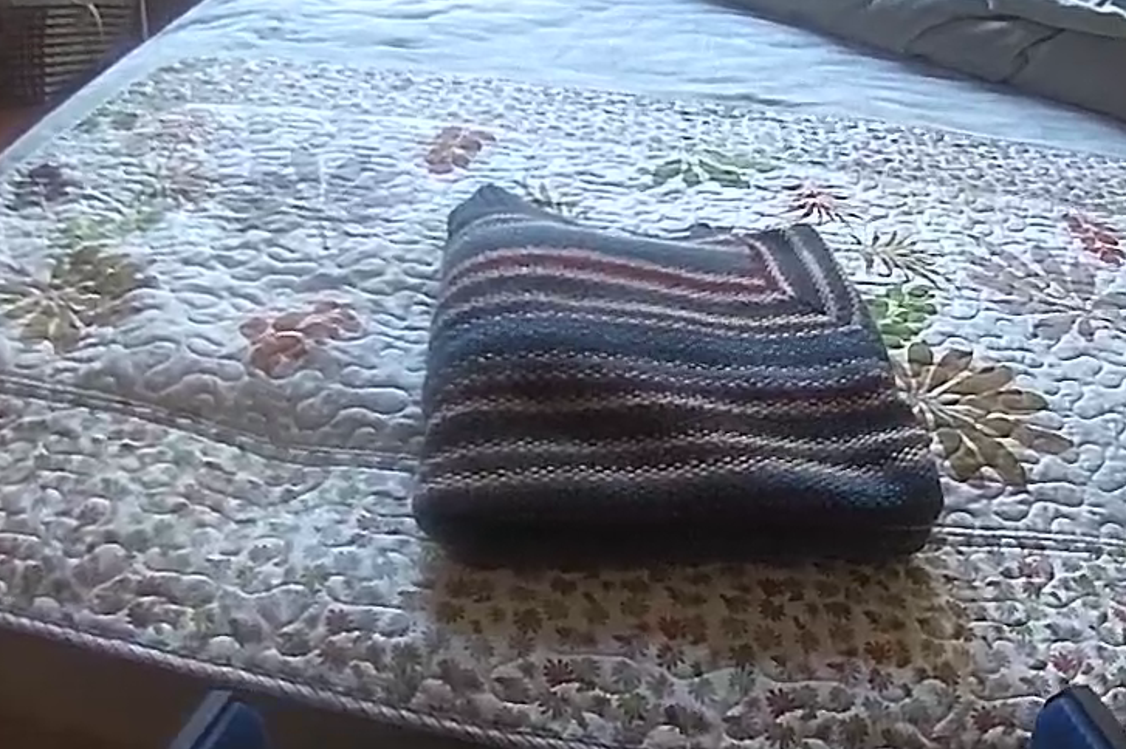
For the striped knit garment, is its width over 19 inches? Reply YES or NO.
NO

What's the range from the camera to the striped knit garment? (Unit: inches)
17.7

